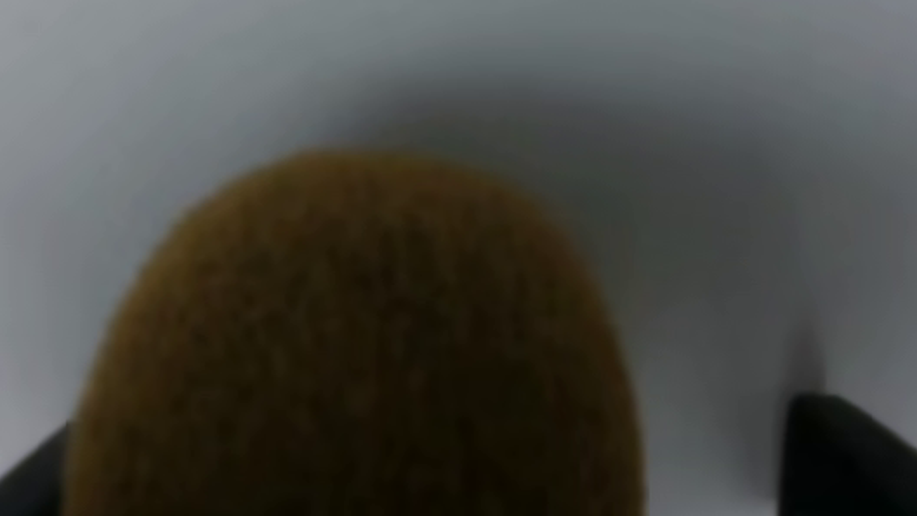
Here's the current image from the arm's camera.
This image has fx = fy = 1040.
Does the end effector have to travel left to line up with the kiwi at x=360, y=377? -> Yes
